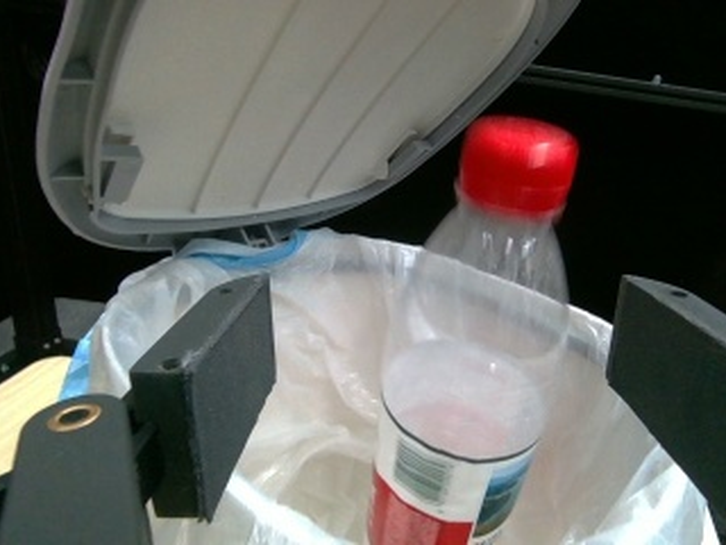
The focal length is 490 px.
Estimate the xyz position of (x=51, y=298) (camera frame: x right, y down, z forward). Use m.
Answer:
(-0.869, 0.073, 1.429)

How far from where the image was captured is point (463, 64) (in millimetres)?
241

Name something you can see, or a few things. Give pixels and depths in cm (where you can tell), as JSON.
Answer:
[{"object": "bottle", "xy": [486, 375]}, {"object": "lid", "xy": [293, 103], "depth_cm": 20.3}]

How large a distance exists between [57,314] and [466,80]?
1579 millimetres

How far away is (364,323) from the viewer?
0.276 meters

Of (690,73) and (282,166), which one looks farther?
(690,73)

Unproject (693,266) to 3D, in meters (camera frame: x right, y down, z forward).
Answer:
(0.823, -0.014, 1.162)

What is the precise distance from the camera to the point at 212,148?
0.640 ft

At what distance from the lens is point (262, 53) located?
170mm

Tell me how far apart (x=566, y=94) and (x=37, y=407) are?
1.078 meters

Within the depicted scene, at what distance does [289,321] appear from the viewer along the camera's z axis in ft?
0.854

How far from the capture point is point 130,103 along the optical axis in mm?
150

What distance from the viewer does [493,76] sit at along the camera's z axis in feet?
0.838

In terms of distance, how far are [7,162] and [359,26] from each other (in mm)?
1383

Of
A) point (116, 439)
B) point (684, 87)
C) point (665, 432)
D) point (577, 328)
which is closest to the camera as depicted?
point (116, 439)

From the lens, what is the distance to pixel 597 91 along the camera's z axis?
975 millimetres

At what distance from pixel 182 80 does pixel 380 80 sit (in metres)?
0.096

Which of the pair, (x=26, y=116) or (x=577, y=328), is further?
(x=26, y=116)
